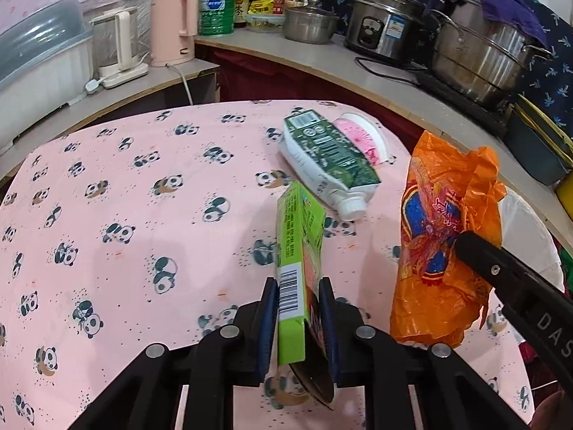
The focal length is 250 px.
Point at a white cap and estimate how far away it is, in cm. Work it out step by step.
Position in the image: (352, 207)
Opposite edges: (337, 211), (366, 206)
Apparent span = sqrt((366 - 337)^2 + (211 - 206)^2) = 29 px
Real span: about 2.8 cm
Depth = focal length * real span / apparent span = 250 * 2.8 / 29 = 24.1 cm
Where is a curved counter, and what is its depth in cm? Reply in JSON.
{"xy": [337, 64], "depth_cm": 51.6}
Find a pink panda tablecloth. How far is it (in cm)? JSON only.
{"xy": [133, 207], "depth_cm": 21.8}
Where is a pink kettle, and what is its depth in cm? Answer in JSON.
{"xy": [174, 28], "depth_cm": 48.4}
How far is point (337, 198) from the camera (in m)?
0.23
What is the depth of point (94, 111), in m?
0.38
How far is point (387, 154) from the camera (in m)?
0.30
